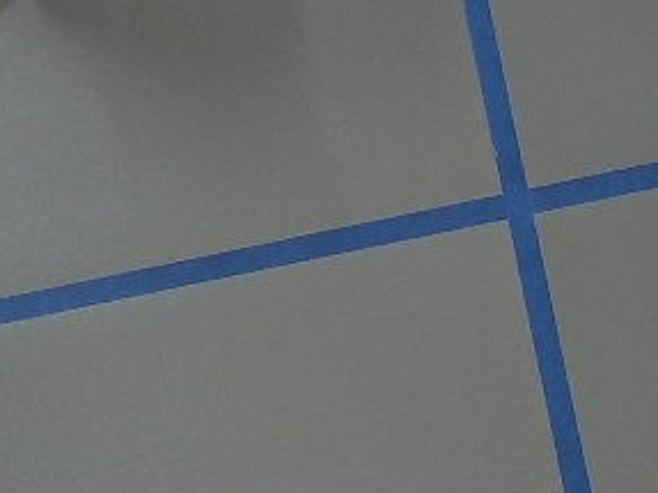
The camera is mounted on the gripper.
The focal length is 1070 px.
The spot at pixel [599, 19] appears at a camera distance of 0.411 metres.
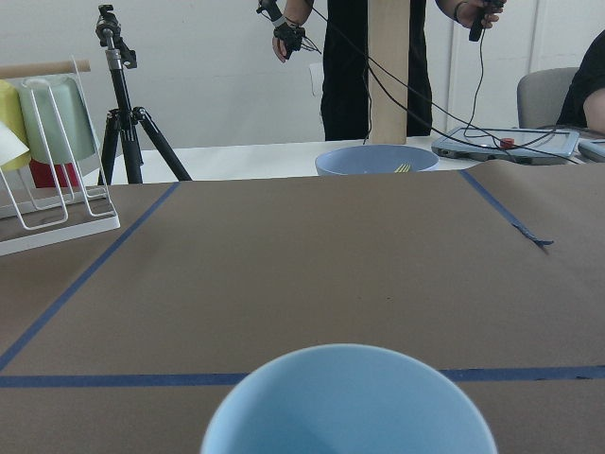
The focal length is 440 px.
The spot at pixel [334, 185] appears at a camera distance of 0.581 metres.
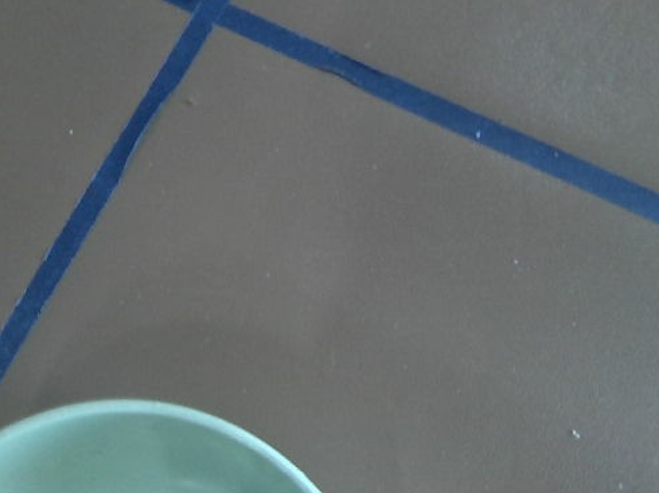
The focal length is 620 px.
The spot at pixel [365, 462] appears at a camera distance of 0.201 metres.
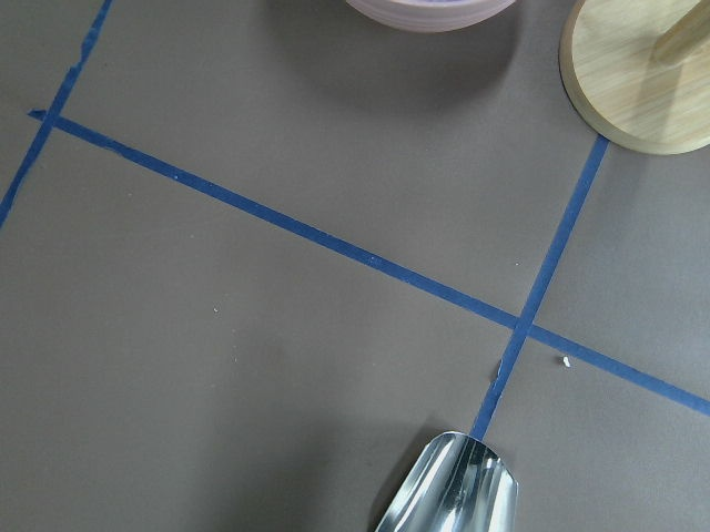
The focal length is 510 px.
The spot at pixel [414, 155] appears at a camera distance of 0.393 metres.
